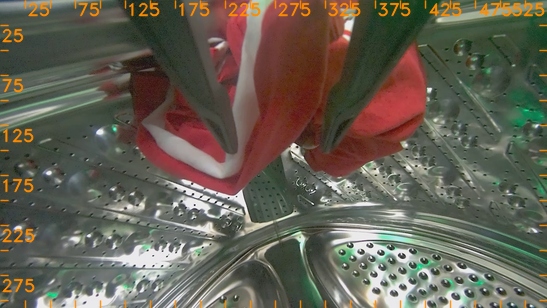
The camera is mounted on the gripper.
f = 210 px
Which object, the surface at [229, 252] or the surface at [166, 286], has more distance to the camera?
The surface at [229, 252].
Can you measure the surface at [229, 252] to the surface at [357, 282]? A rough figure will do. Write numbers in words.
Seven inches.
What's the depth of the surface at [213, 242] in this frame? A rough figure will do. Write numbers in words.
Twelve inches.
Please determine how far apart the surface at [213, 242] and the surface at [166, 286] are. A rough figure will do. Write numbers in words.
Three inches.
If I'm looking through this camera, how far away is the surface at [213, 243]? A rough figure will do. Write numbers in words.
Twelve inches.
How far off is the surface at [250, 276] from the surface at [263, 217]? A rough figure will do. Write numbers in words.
Three inches.
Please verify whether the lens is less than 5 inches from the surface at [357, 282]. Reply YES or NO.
NO.
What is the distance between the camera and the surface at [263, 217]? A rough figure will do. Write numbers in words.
Thirteen inches.
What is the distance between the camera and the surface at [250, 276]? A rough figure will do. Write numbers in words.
Twelve inches.
